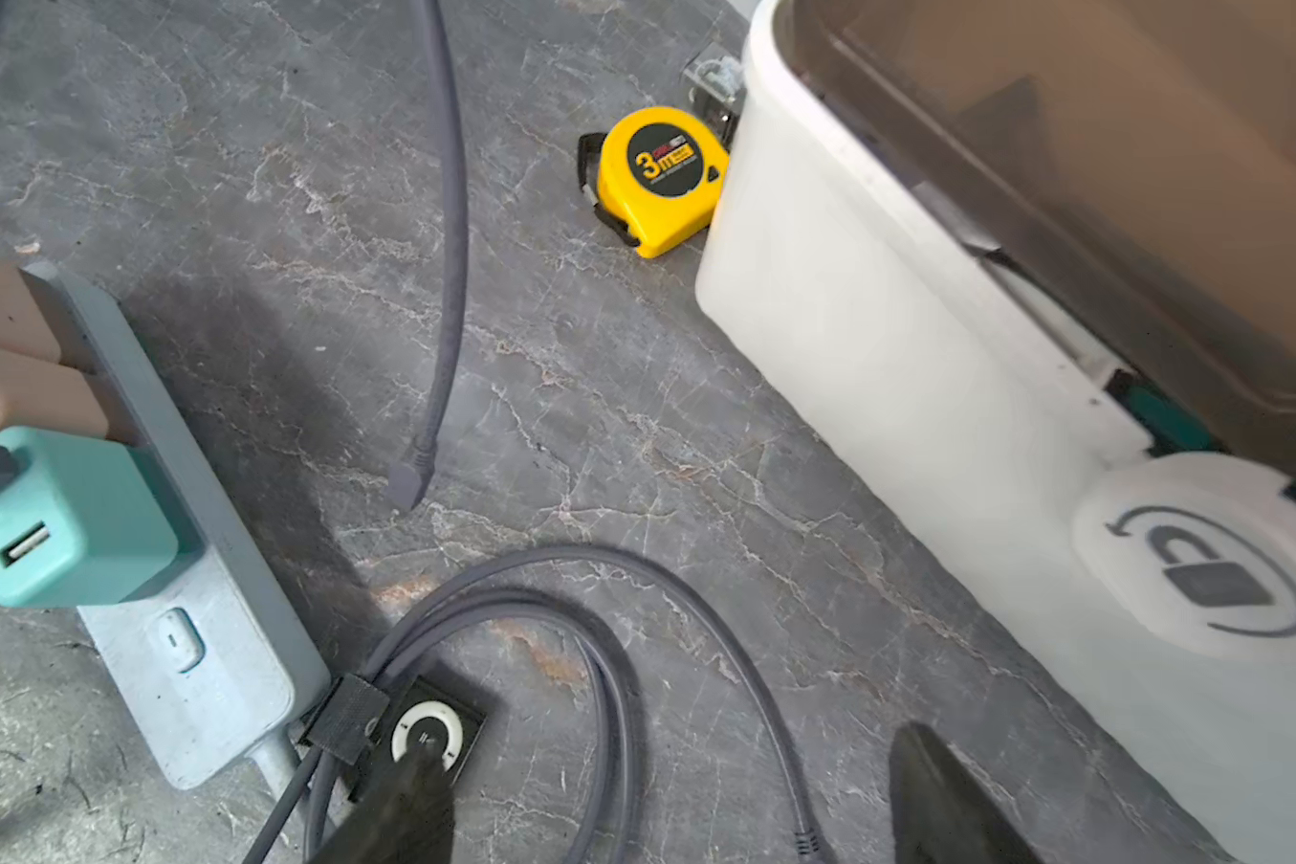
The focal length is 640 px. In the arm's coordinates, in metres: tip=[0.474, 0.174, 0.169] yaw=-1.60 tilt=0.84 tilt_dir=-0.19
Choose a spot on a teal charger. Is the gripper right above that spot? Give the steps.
Teal charger: pixel (69, 541)
Going straight down, the gripper lands at: (589, 736)
Gap right in the picture ≈ -0.140 m
Gap up in the picture ≈ 0.046 m
Picture right, in the arm's axes = (cos(yaw), sin(yaw)) = (cos(-1.60), sin(-1.60)) = (-0.029, -1.000)
Picture up, in the arm's axes = (-sin(yaw), cos(yaw)) = (1.000, -0.029)
Move = gap right × picture right + gap up × picture up = -0.140 × (-0.029, -1.000) + 0.046 × (1.000, -0.029) = (0.050, 0.139) m
New position = tip + move = (0.474, 0.174) + (0.050, 0.139) = (0.524, 0.313) m
Length of the move = √(0.050² + 0.139²) = 0.148 m
Lined up (within 0.02 m)? 0.148 ≥ 0.02, so no
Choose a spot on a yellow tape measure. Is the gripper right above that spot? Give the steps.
Yellow tape measure: pixel (662, 158)
Going straight down, the gripper lands at: (589, 736)
Gap right in the picture ≈ 0.020 m
Gap up in the picture ≈ 0.218 m
Picture right, in the arm's axes = (cos(yaw), sin(yaw)) = (cos(-1.60), sin(-1.60)) = (-0.029, -1.000)
Picture up, in the arm's axes = (-sin(yaw), cos(yaw)) = (1.000, -0.029)
Move = gap right × picture right + gap up × picture up = 0.020 × (-0.029, -1.000) + 0.218 × (1.000, -0.029) = (0.217, -0.026) m
New position = tip + move = (0.474, 0.174) + (0.217, -0.026) = (0.691, 0.148) m
Length of the move = √(0.217² + (-0.026)²) = 0.219 m
Lined up (within 0.02 m)? 0.219 ≥ 0.02, so no
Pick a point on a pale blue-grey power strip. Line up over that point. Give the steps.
Pale blue-grey power strip: pixel (215, 665)
Going straight down, the gripper lands at: (589, 736)
Gap right in the picture ≈ -0.120 m
Gap up in the picture ≈ 0.020 m
Picture right, in the arm's axes = (cos(yaw), sin(yaw)) = (cos(-1.60), sin(-1.60)) = (-0.029, -1.000)
Picture up, in the arm's axes = (-sin(yaw), cos(yaw)) = (1.000, -0.029)
Move = gap right × picture right + gap up × picture up = -0.120 × (-0.029, -1.000) + 0.020 × (1.000, -0.029) = (0.023, 0.119) m
New position = tip + move = (0.474, 0.174) + (0.023, 0.119) = (0.497, 0.293) m
Length of the move = √(0.023² + 0.119²) = 0.121 m
Lined up before moving (within 0.02 m)? 0.121 ≥ 0.02, so no
